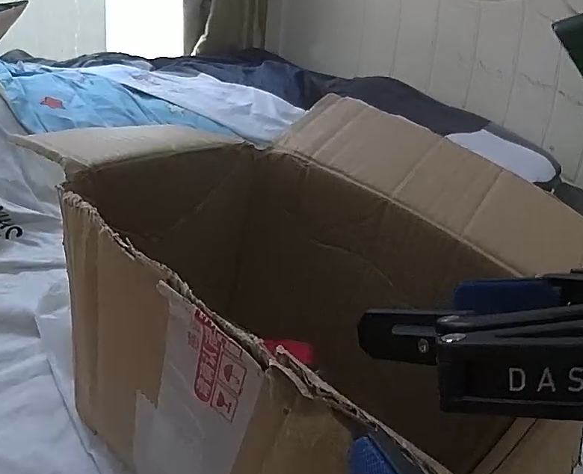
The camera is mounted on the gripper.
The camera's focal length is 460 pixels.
Tell me the distance between the spot at pixel (x=90, y=164) and the white headboard at pixel (x=439, y=15). Report lengths in cm. Format: JSON Answer: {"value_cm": 130.1}
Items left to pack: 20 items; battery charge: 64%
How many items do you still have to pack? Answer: 20 items
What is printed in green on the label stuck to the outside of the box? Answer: The printing is red, not green
The spot at pixel (x=318, y=159) nearer to the lens than the spot at pixel (x=381, y=2)? Format: JSON Answer: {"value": true}
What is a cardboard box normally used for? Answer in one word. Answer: Storage
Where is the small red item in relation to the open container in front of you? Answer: Inside it
For this image, determine the depth of the spot at pixel (x=468, y=51). Report lengths in cm. Format: JSON Answer: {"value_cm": 119.4}
